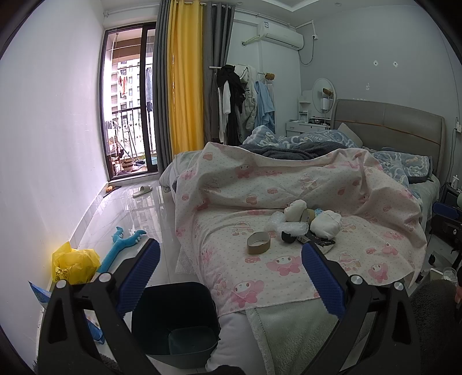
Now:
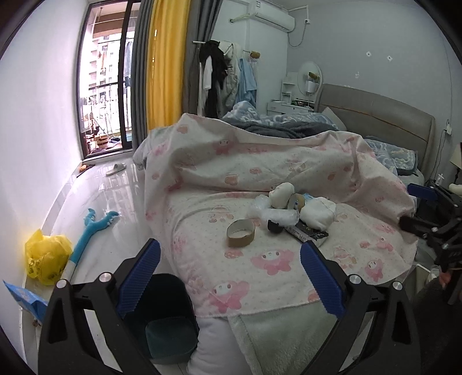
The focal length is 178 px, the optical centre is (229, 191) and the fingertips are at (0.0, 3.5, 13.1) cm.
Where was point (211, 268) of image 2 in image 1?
[233, 272]
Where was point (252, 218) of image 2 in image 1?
[269, 231]
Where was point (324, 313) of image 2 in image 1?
[326, 311]
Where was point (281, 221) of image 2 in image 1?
[292, 232]
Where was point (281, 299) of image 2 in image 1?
[290, 295]
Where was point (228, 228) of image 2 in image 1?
[248, 239]
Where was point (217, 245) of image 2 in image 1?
[239, 253]
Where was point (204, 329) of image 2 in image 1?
[225, 325]
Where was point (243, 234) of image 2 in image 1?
[260, 243]
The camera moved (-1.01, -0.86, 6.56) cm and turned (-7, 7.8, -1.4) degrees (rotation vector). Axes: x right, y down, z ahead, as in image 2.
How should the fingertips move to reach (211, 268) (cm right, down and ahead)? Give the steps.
Same point in image 1: (233, 272)
Lens distortion: too large to triangulate
Depth by eye ≈ 25.6 cm
Right of the camera ≈ -2.9 cm
Down from the camera ≈ 12.0 cm
Offset = (right, down, depth) − fingertips = (-2.9, 12.0, 25.6) − (0.0, 3.5, 13.1) = (-2.9, 8.5, 12.5) cm
Would closing now pinch that exact spot? no
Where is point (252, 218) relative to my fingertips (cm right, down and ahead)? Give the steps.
Same point in image 1: (269, 231)
Lens distortion: small
Without the rotation = (269, 231) rotated by (7, -7.8, 1.4) degrees = (243, 209)
Shift in x = 243 − 252 = -9 px, too small to triangulate
Depth by eye ≈ 35.1 cm
Right of the camera ≈ 4.6 cm
Down from the camera ≈ 5.5 cm
Offset = (right, down, depth) − fingertips = (4.6, 5.5, 35.1) − (0.0, 3.5, 13.1) = (4.6, 2.0, 22.0) cm
Would closing now pinch that exact spot? no
